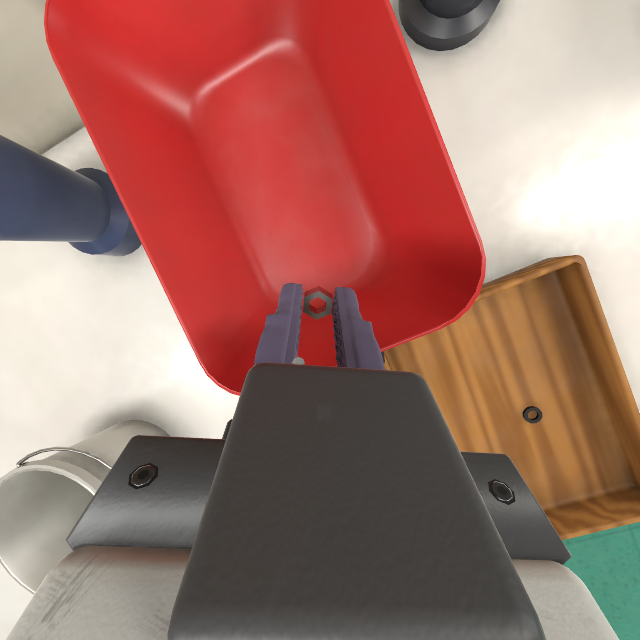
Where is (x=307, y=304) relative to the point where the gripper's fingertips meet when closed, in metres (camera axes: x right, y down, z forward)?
(-0.006, 0.004, -0.005)

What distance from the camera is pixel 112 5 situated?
20.1cm

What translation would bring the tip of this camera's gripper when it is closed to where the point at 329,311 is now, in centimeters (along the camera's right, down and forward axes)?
(0.7, 0.7, -0.3)

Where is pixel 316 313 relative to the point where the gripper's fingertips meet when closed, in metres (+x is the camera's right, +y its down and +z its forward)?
(-0.001, 0.009, -0.002)

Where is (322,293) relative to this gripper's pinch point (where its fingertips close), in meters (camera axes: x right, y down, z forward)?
(0.003, -0.002, -0.008)

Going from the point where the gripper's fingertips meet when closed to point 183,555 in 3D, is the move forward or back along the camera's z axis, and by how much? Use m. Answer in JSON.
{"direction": "back", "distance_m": 0.125}

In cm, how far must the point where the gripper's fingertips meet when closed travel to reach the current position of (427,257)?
9.7

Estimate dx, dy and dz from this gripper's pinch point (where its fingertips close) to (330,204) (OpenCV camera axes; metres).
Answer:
(0.010, -0.090, 0.091)

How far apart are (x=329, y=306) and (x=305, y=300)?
0.045 feet

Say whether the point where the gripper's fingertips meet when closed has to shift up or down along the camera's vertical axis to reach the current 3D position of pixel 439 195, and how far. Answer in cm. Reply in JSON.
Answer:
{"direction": "up", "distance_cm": 6.6}

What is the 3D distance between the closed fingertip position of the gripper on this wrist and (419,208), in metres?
0.102

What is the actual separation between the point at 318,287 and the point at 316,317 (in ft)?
0.056

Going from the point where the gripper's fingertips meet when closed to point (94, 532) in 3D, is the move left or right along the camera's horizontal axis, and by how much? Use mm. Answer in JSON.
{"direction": "left", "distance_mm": 33}

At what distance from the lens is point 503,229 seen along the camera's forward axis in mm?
361

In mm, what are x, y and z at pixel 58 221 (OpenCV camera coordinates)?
(-274, -103, 308)

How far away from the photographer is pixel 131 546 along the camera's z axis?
45mm

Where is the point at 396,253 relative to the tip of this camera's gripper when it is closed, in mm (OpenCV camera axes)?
(65, -43, 76)

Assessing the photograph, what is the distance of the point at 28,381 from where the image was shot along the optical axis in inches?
19.03

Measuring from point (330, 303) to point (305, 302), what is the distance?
0.014m

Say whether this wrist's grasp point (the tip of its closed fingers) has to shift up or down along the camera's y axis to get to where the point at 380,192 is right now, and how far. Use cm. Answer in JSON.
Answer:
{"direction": "up", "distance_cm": 8.9}
